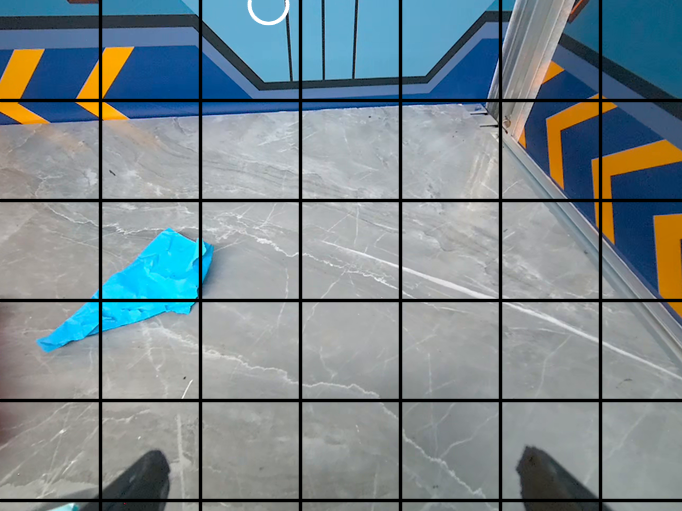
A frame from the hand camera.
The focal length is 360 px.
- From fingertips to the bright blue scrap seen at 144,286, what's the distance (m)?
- Approx. 0.178 meters
